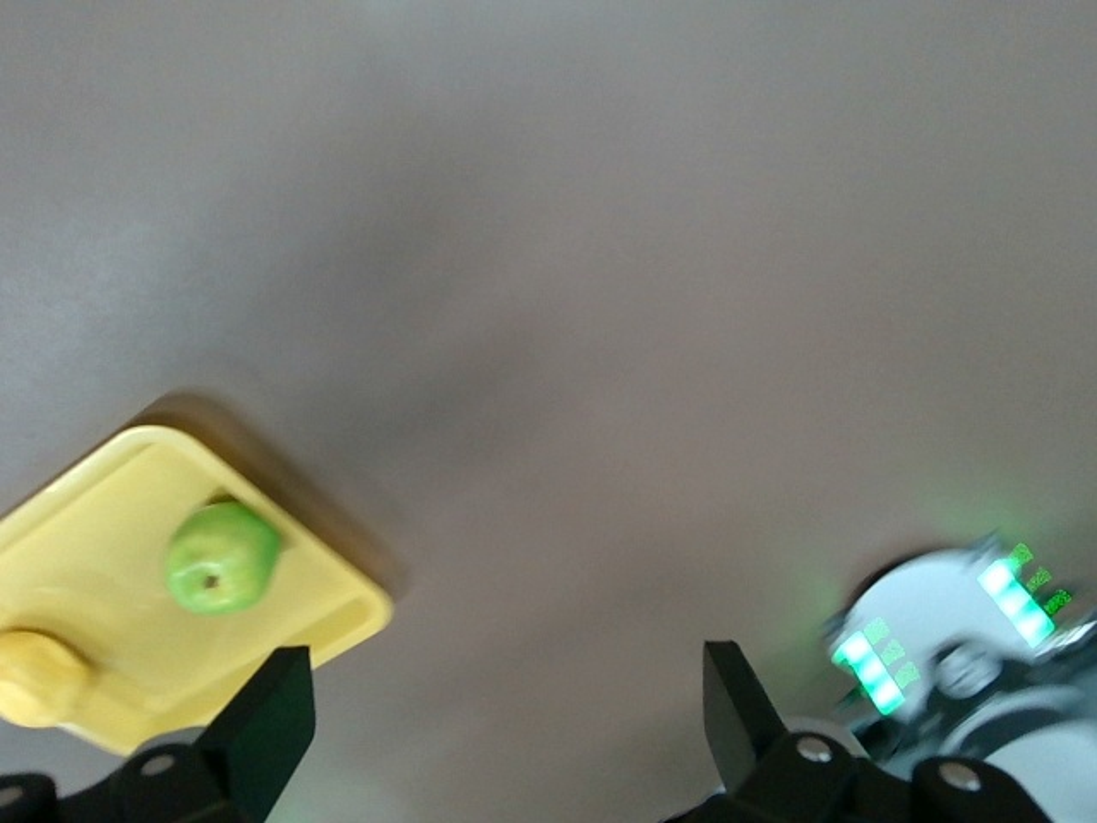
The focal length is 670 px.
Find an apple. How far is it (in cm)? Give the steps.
Position in the image: (218, 558)
Opposite edges: (187, 608), (255, 513)
Size in pixels = √((255 - 187)² + (608 - 513)²) = 117 px
Physical size ≈ 8.3 cm
Depth = focal length · physical size / size in pixels = 670 · 8.3 / 117 = 47.5 cm
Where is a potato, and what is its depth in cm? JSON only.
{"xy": [43, 676], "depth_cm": 54.6}
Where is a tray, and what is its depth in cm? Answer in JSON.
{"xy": [326, 600], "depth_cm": 59.8}
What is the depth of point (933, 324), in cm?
51.1
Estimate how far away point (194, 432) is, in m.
0.493
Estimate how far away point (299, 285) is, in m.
0.443
